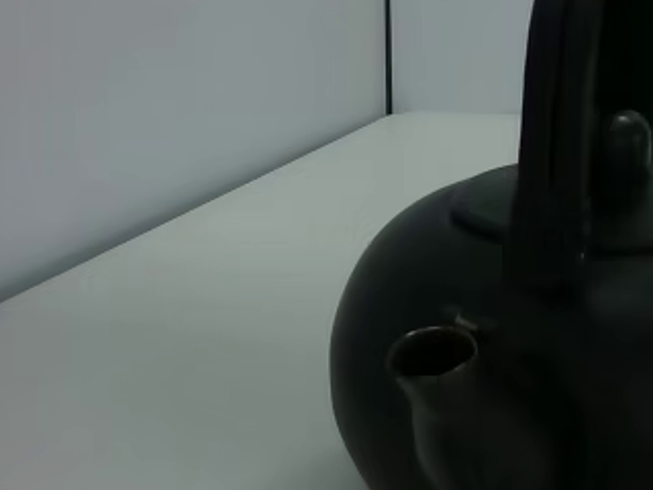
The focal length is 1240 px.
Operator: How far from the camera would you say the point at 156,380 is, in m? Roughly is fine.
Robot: Approx. 0.44 meters.
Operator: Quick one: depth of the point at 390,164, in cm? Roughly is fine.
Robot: Approx. 70 centimeters.
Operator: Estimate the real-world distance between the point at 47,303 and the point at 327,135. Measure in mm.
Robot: Approx. 281 millimeters.
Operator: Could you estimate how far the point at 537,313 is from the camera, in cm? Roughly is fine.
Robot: Approx. 27 centimeters.
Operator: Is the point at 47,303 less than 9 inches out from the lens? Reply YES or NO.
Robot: NO.
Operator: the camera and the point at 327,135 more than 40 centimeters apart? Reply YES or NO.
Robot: YES.
